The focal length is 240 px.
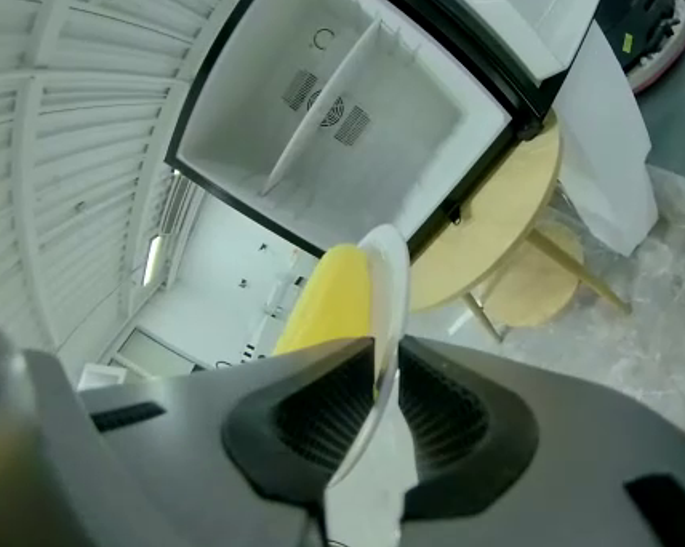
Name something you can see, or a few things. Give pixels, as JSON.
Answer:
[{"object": "plate", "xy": [384, 301]}]

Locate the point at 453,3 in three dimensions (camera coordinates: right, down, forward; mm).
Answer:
(118, -320, 157)

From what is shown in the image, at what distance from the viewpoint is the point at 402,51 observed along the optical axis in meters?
0.306

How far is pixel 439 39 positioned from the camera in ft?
0.707

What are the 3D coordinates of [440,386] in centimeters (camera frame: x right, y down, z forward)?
(3.4, 4.2, 8.1)

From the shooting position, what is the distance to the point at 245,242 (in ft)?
14.263

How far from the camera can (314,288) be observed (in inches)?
6.04

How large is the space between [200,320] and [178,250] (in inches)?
71.66

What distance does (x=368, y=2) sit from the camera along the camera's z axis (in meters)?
0.212

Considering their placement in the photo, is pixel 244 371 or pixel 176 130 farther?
pixel 176 130

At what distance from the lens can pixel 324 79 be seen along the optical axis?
426mm

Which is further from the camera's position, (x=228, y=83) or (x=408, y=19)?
(x=228, y=83)

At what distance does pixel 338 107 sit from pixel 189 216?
472.3 centimetres

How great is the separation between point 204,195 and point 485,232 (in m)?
4.681

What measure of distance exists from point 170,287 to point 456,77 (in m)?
6.630

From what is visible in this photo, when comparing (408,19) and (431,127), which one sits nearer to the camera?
(408,19)

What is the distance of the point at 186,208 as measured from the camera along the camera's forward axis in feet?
13.379

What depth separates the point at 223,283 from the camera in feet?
16.416
